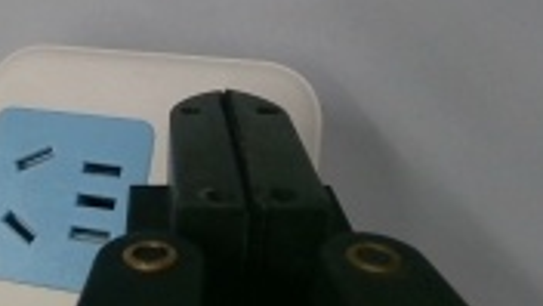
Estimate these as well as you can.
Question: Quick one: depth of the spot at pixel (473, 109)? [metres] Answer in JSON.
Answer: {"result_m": 0.158}

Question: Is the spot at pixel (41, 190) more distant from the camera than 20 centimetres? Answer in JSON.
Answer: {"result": false}

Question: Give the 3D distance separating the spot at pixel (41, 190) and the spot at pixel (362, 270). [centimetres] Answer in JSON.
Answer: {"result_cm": 7.8}

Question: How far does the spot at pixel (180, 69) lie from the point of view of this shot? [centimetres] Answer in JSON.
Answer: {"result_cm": 13.3}

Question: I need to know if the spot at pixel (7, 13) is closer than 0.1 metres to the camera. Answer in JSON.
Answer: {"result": false}

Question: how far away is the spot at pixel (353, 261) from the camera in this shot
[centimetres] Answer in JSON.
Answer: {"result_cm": 7.2}

